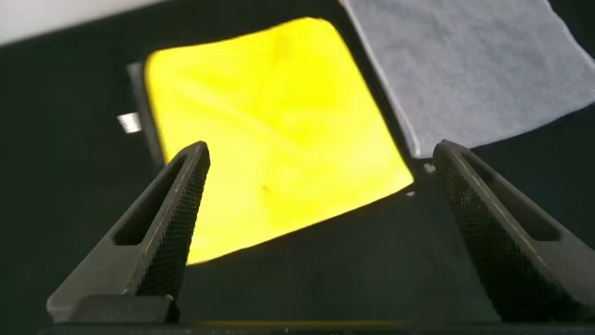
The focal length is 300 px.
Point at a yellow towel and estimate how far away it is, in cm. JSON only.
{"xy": [270, 121], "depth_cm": 38.1}
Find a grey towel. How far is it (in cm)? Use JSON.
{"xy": [473, 65], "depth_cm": 43.0}
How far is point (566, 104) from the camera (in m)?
0.44
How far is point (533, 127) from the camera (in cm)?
42.2
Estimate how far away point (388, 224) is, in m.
0.37
